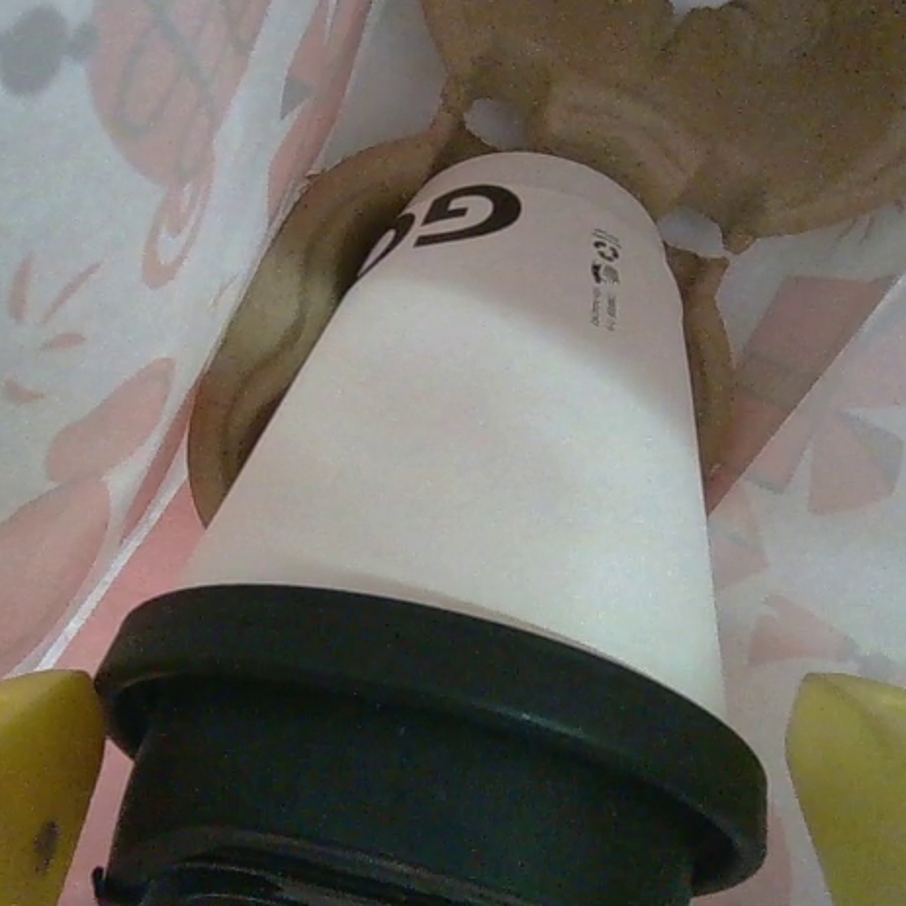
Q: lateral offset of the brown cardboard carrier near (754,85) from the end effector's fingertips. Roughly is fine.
right: 6 centimeters

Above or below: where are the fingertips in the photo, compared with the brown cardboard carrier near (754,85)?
below

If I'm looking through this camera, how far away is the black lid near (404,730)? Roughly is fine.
about 7 centimeters

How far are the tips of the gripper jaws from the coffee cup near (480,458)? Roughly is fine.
about 3 centimeters

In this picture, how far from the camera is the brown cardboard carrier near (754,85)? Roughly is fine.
about 16 centimeters

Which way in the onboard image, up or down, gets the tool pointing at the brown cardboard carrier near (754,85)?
up

